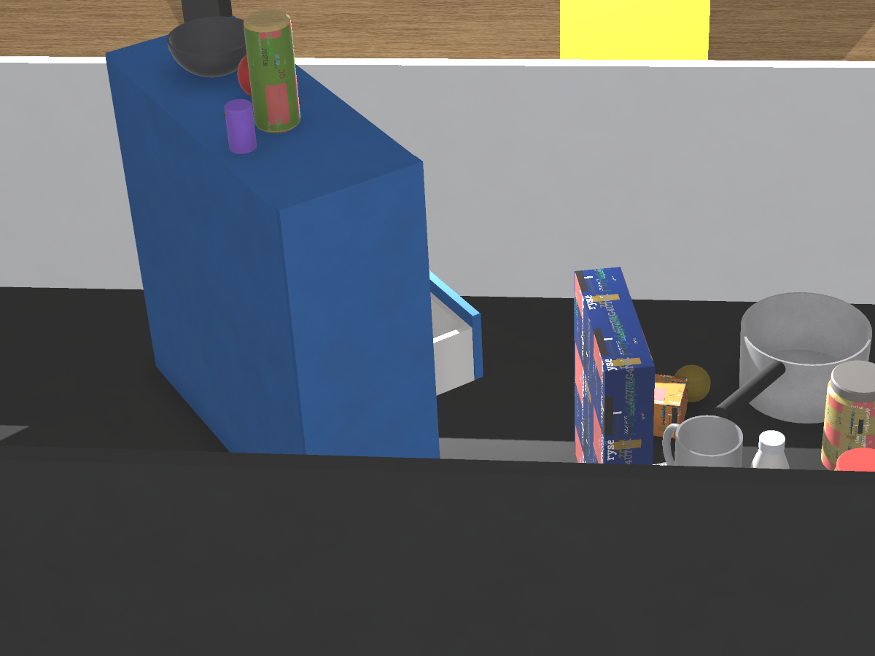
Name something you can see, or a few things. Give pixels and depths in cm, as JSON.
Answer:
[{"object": "pot", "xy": [798, 341], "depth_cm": 251.1}, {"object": "bowl", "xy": [208, 45], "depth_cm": 226.9}]

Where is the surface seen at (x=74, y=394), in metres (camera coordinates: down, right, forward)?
(0.092, -0.500, 2.515)

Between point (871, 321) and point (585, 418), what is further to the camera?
point (871, 321)

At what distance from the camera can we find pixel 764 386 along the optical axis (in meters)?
2.297

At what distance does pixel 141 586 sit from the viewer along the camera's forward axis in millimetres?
1718

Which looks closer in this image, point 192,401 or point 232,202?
point 232,202

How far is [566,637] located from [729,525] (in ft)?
0.664

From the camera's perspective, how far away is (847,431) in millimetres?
2246

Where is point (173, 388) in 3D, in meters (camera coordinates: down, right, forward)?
(0.084, -0.364, 2.515)

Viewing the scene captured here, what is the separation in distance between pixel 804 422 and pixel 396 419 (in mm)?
562

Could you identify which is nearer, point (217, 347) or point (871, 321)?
point (217, 347)

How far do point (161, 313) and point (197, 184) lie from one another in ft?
1.148

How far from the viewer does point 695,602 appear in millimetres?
1657

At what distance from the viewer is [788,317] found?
2490 mm

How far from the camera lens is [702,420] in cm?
222.6

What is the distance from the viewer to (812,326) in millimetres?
2493

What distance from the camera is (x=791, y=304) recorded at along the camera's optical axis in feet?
8.131

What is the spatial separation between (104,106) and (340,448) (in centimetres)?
74.3
